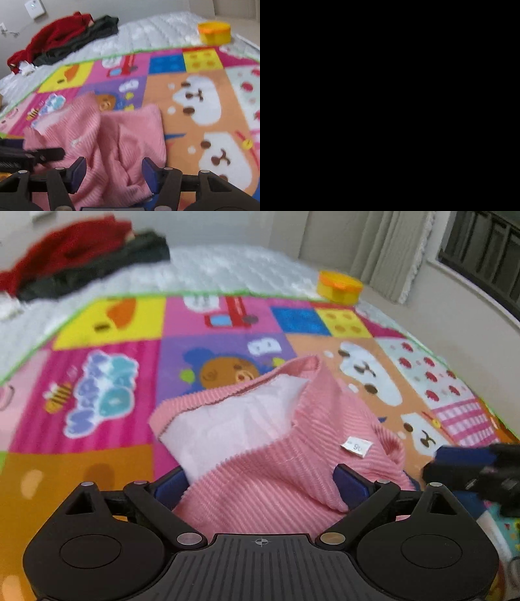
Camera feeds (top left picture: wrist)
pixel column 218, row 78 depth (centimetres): 34
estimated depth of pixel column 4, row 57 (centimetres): 123
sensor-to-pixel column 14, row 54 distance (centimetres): 91
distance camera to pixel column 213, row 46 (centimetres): 44
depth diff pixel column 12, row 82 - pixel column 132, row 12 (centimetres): -30
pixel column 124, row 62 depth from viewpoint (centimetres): 51
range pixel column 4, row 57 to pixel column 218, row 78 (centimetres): 168
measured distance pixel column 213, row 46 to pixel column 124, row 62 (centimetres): 28
